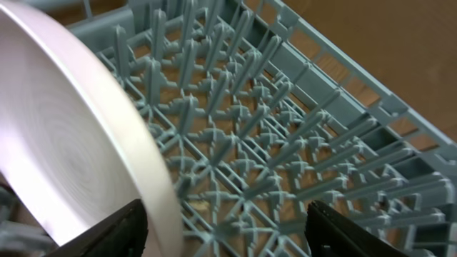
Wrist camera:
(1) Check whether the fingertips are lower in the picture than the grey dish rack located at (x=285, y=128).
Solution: yes
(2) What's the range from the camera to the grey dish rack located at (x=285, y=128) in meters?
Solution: 0.333
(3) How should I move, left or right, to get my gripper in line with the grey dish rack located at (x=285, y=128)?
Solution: right
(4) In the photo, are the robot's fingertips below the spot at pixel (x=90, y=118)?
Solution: yes
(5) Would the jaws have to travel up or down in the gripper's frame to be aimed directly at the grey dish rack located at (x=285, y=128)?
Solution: down
